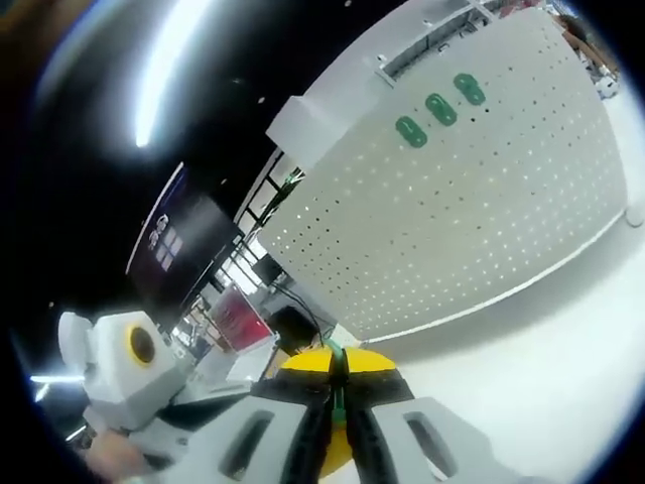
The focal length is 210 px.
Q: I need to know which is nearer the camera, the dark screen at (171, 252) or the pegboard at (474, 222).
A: The pegboard.
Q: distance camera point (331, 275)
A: 41.6 centimeters.
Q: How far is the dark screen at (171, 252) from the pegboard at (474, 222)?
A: 82.9 centimeters.
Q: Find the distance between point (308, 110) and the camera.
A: 241.8 centimeters.
